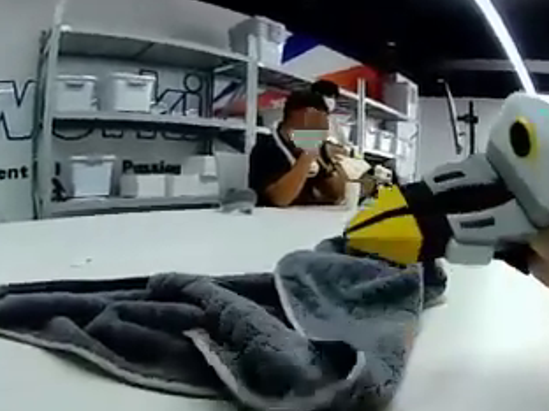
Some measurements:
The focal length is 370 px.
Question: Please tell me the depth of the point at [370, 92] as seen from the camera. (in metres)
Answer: Somewhere near 5.247 metres.

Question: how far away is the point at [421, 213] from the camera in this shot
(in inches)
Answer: That's 9.0 inches.

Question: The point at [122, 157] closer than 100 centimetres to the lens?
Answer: No.

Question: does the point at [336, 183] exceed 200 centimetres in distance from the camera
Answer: No.

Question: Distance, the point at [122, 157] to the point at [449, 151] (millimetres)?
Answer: That's roughly 5187 millimetres.

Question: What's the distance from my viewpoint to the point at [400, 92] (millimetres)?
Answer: The camera is 5153 millimetres from the point at [400, 92].

